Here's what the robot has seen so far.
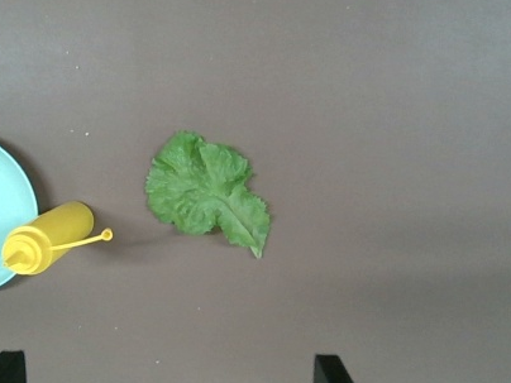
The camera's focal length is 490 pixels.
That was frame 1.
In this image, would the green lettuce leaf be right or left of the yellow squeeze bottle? Right.
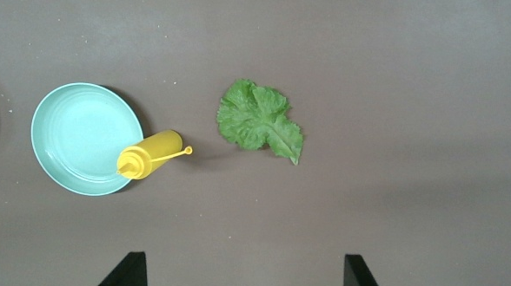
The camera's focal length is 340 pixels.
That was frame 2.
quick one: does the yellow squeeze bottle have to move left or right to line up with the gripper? Right.
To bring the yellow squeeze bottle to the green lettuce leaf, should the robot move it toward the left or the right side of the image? Right.
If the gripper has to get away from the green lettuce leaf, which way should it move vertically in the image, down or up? Down.
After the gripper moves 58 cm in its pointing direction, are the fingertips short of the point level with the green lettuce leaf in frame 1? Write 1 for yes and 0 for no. 0
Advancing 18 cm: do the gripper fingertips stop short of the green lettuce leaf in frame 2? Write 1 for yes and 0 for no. 1
